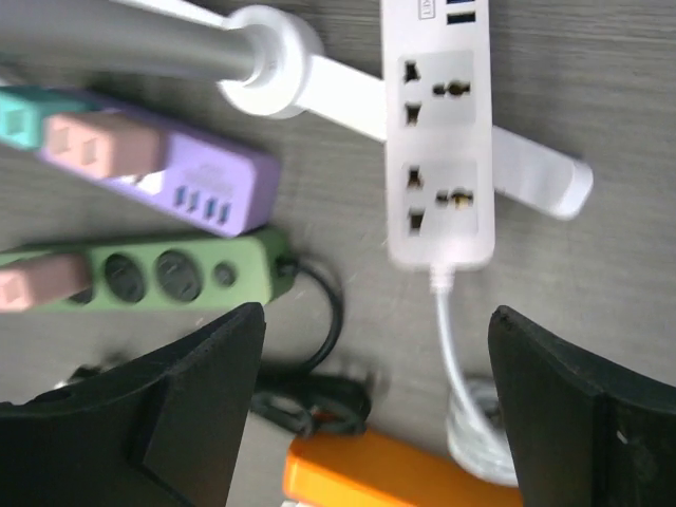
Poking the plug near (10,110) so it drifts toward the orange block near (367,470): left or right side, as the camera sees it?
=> left
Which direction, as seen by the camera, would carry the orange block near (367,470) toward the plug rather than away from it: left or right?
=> left
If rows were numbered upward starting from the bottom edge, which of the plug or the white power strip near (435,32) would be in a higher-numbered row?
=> the white power strip
